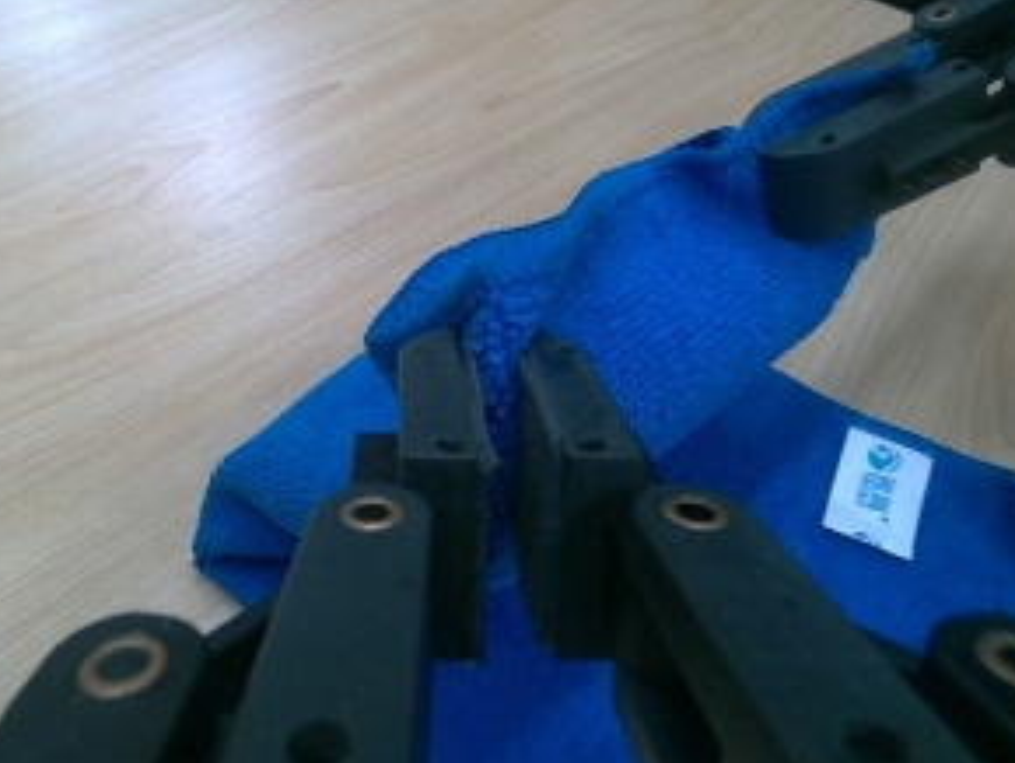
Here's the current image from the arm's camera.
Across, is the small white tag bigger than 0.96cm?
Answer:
Yes
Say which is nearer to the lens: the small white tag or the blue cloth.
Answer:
The blue cloth
